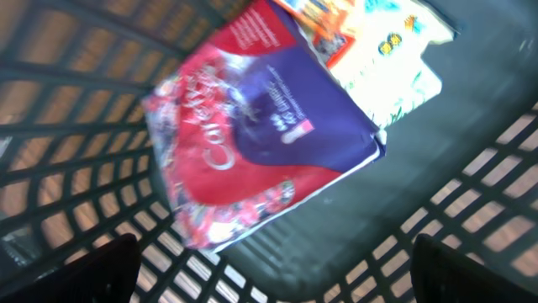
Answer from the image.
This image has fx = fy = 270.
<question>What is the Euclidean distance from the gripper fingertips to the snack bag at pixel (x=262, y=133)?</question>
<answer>0.073 m</answer>
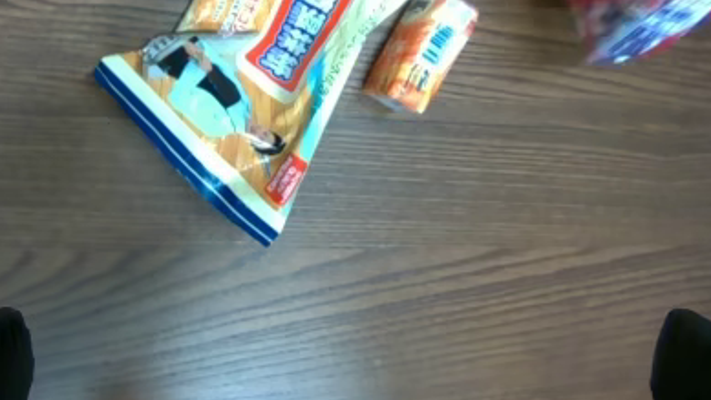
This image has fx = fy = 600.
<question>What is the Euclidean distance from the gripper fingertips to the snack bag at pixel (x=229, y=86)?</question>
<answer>0.254 m</answer>
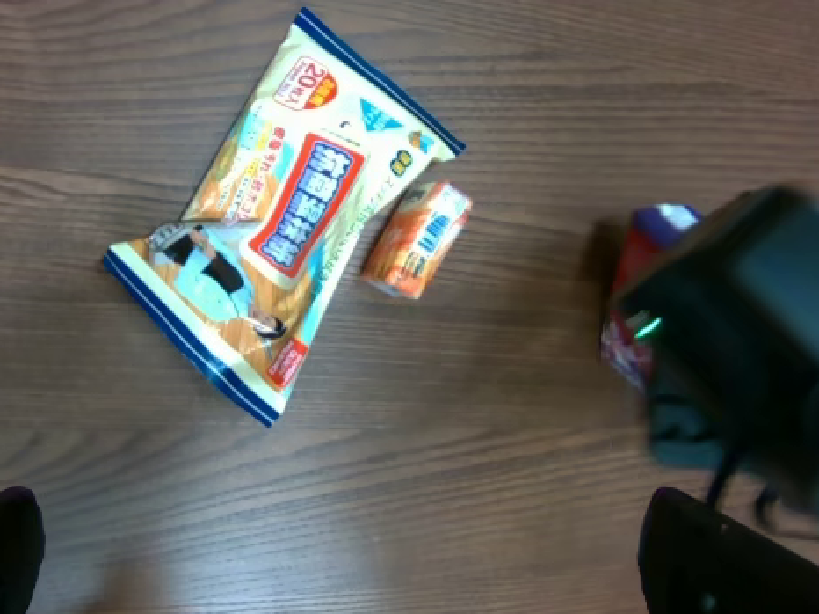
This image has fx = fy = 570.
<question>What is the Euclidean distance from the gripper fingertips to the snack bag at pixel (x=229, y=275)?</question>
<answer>0.252 m</answer>
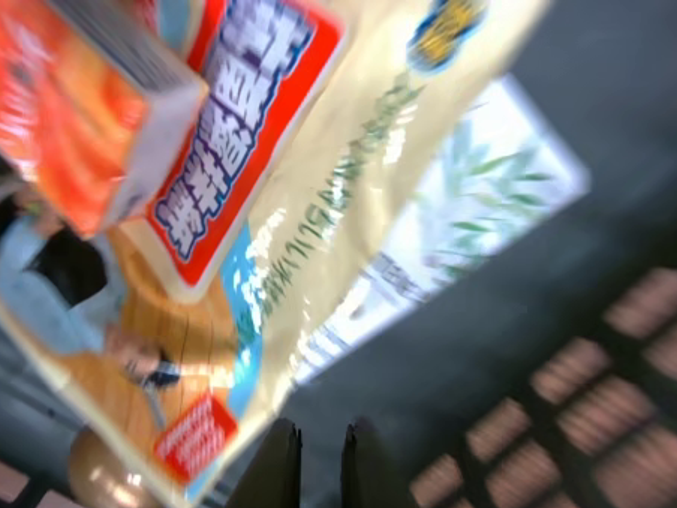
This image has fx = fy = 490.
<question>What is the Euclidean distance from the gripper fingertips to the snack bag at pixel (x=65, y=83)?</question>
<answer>0.105 m</answer>
